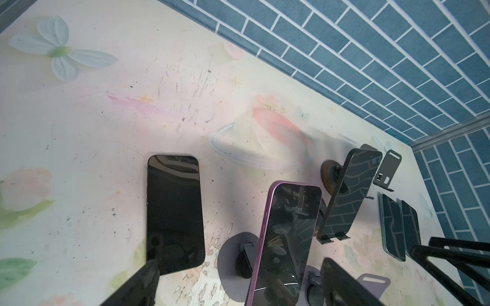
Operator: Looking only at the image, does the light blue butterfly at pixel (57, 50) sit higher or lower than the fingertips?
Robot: higher
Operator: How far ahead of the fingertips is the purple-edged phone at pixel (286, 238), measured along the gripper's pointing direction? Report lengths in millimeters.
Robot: 71 millimeters
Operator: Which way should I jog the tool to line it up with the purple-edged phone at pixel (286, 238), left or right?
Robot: right
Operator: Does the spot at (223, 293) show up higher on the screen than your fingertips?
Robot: no
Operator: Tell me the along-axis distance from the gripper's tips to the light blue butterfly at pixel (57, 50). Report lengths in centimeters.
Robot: 24.3 centimeters
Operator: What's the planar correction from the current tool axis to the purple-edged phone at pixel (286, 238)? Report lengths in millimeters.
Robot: right by 53 millimeters; down by 58 millimeters
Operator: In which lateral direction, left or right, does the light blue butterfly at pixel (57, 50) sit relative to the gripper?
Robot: left
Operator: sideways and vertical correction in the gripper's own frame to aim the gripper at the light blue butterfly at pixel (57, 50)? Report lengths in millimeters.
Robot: left by 264 millimeters; up by 119 millimeters
